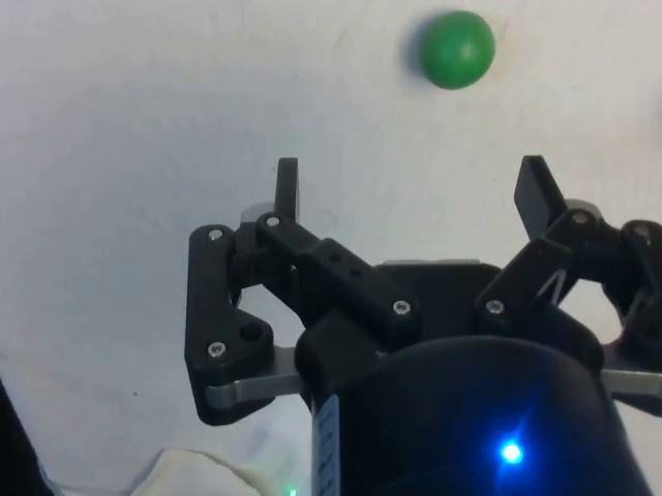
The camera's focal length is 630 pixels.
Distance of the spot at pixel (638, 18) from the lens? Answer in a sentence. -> From the viewpoint of this photo, the spot at pixel (638, 18) is 37.8 cm away.
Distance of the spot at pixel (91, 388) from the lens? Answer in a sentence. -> From the viewpoint of this photo, the spot at pixel (91, 388) is 59.2 cm away.
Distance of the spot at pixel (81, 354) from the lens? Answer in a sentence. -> From the viewpoint of this photo, the spot at pixel (81, 354) is 56.3 cm away.
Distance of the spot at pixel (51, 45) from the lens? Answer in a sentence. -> From the viewpoint of this photo, the spot at pixel (51, 45) is 38.7 cm away.
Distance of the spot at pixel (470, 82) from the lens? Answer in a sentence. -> From the viewpoint of this photo, the spot at pixel (470, 82) is 36.8 cm away.
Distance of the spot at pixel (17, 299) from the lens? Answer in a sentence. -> From the viewpoint of this photo, the spot at pixel (17, 299) is 51.9 cm away.
